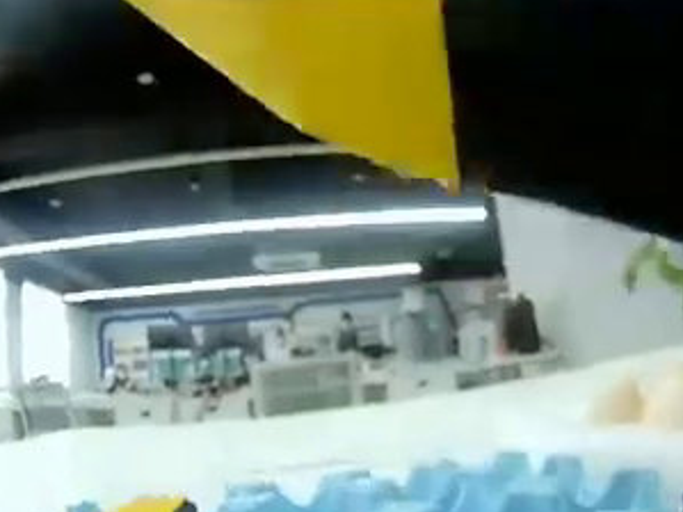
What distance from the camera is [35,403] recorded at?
242.9 centimetres

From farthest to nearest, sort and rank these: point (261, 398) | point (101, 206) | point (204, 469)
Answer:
point (101, 206) > point (261, 398) > point (204, 469)

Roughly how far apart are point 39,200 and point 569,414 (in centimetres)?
491.1

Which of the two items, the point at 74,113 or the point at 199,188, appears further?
the point at 199,188

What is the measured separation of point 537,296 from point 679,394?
12.106 feet

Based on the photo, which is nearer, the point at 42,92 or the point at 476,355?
the point at 42,92

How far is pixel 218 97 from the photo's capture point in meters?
3.248

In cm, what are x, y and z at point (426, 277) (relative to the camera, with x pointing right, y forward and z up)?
(101.2, 576.8, -26.0)

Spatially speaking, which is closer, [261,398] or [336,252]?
[261,398]

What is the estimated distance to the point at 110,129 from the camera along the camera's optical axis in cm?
330.8

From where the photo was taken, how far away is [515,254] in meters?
3.978

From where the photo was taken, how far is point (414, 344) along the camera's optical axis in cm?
356.7

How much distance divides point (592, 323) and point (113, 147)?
12.620 ft

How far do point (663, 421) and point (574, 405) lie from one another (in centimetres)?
41.6

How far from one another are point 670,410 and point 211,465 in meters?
0.457

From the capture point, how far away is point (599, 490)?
0.474 ft

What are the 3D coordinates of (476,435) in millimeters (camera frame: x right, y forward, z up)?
(141, 486, -195)

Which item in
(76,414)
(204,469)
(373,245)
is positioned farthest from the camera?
(373,245)

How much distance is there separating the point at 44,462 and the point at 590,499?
62.1 centimetres

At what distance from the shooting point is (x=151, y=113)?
3.251m

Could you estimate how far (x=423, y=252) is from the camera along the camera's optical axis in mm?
5736

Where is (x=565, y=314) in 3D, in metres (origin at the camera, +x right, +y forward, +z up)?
(1.601, 3.215, -0.418)

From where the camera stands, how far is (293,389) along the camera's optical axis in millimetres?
2016
